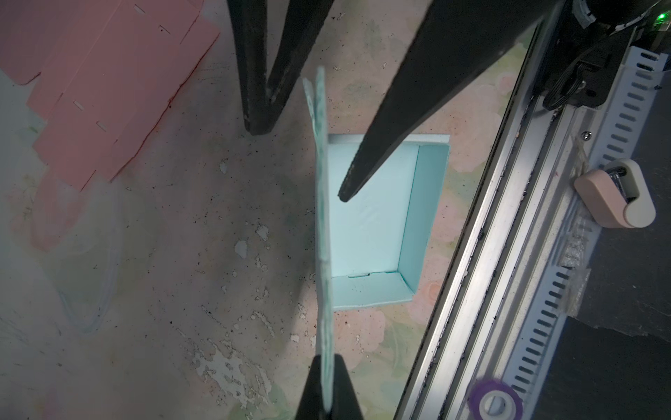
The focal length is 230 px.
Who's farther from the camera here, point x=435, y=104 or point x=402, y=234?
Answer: point x=402, y=234
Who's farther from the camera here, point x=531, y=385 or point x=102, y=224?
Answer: point x=102, y=224
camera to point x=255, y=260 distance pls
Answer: roughly 0.303 meters
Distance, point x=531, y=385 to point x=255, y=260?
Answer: roughly 0.356 meters
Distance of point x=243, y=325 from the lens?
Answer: roughly 0.306 meters
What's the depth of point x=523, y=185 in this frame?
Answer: roughly 0.273 meters
